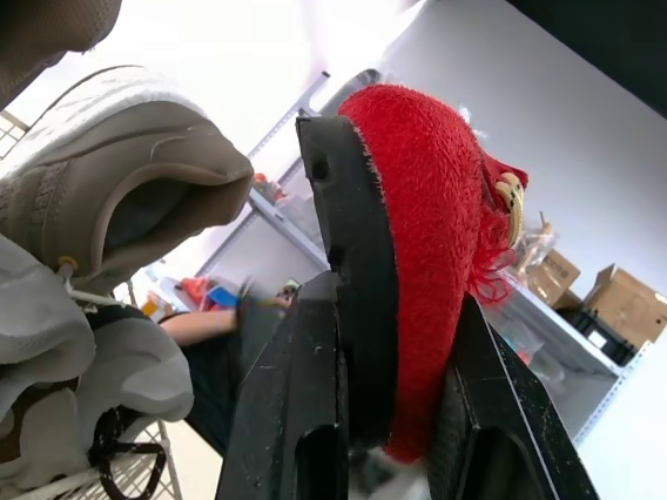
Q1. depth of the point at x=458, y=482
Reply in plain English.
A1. It's roughly 62 mm from the lens.

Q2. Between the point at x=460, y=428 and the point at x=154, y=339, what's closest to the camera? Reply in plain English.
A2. The nearer one is the point at x=460, y=428.

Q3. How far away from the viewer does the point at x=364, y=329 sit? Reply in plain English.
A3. 67 mm from the camera.

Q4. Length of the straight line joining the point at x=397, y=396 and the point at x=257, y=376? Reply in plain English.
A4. They're about 21 mm apart.

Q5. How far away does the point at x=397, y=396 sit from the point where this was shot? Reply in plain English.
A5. 69 mm.

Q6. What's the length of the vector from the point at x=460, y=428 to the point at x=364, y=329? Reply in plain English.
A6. The distance is about 18 mm.

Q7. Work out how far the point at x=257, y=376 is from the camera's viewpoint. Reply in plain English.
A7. Roughly 65 mm from the viewpoint.

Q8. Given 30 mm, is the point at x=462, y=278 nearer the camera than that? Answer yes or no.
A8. no

